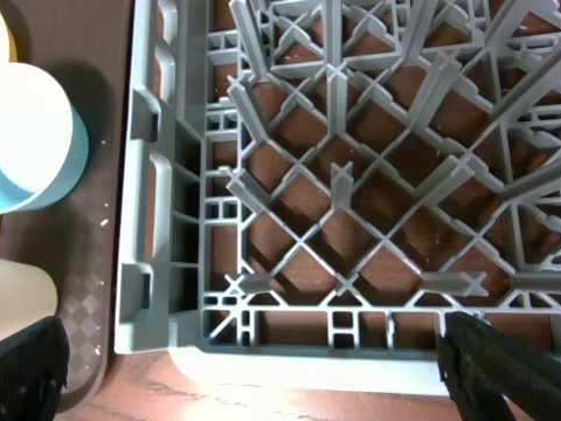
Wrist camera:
how far from the blue bowl at x=0, y=133 are the gripper tips right now
Reply in plain English.
Around 328 mm, I'd say.
